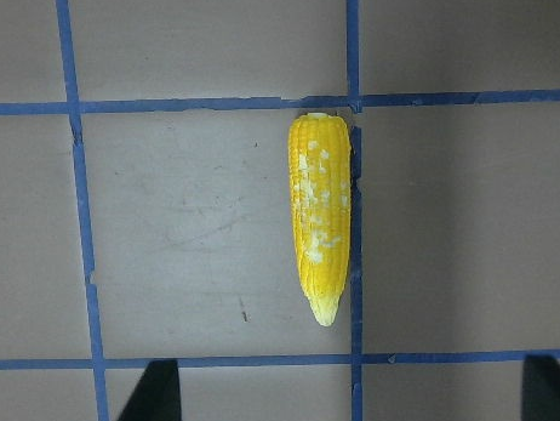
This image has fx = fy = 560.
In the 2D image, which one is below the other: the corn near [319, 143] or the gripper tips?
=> The gripper tips appear below the corn near [319, 143] in the 2D image.
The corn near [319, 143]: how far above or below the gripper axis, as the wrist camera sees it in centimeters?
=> It's 4.6cm up.
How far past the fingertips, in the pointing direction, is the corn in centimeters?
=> Around 27.6cm forward.
